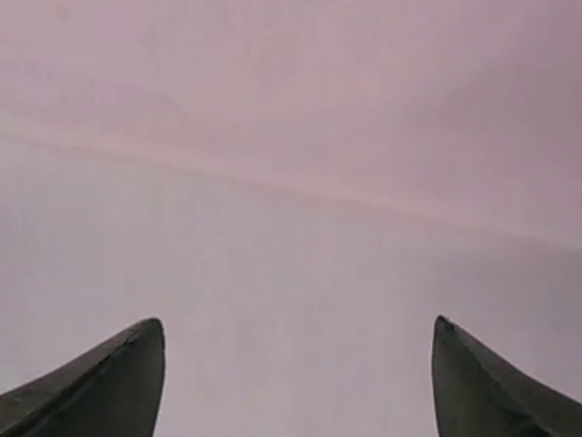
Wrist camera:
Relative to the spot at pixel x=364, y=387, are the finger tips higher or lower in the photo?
higher

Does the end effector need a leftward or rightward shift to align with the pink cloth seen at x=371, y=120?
right

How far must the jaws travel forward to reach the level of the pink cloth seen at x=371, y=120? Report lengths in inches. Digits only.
5.3

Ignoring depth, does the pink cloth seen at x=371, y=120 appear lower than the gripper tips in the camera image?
no

